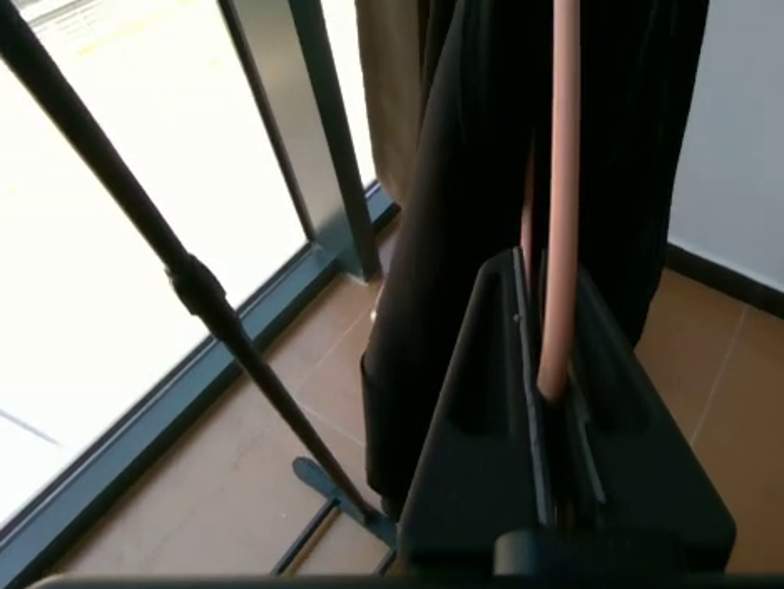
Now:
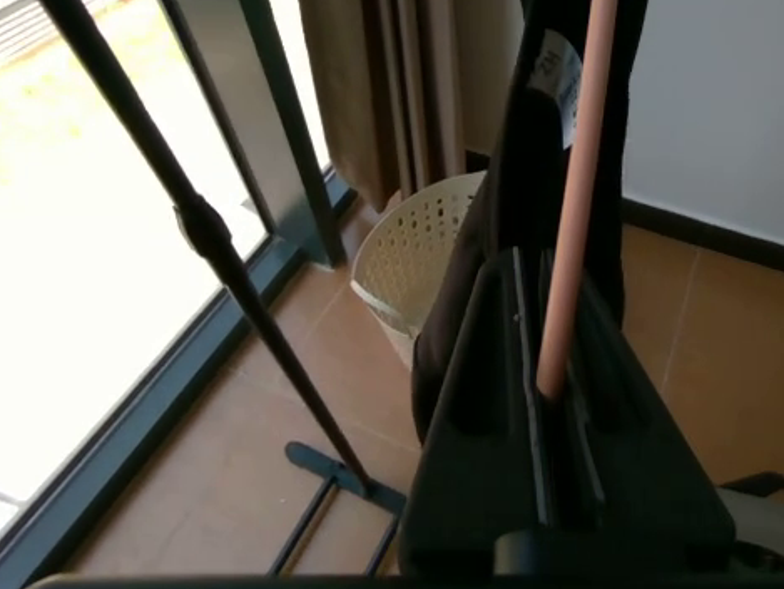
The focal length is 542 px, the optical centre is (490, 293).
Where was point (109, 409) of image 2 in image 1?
[134, 397]
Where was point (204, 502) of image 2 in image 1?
[209, 504]
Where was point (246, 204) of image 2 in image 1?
[289, 211]
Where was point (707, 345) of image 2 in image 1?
[741, 412]
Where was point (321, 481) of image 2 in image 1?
[324, 501]
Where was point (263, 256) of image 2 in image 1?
[301, 262]
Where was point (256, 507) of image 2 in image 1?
[257, 517]
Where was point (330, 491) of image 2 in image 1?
[331, 512]
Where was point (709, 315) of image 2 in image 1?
[748, 379]
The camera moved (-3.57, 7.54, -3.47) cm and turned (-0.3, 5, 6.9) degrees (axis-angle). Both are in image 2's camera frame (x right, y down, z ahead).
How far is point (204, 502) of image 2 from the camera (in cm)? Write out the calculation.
Same point in image 1: (209, 504)
Lens distortion: small
With the camera's turn undone = (209, 504) rotated by (0.3, -5, -6.9) degrees = (176, 548)
Disparity in y = 548 - 502 = 46 px
Pixels from centre = 548 - 293 = 255 px
Depth = (focal length · move down - pixels from centre · move ahead) / disparity = (542 · 7.54 - 255 · (-3.47)) / 46 = (4086.68 - (-884.85)) / 46 = 4971.53 / 46 = 108.1 cm
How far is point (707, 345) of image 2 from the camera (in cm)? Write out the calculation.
Same point in image 1: (741, 412)
Lens distortion: small
With the camera's turn undone = (741, 412) rotated by (0.3, -5, -6.9) degrees = (697, 378)
Disparity in y = 378 - 345 = 33 px
Pixels from centre = 378 - 293 = 85 px
Depth = (focal length · move down - pixels from centre · move ahead) / disparity = (542 · 7.54 - 85 · (-3.47)) / 33 = (4086.68 - (-294.95)) / 33 = 4381.63 / 33 = 132.8 cm
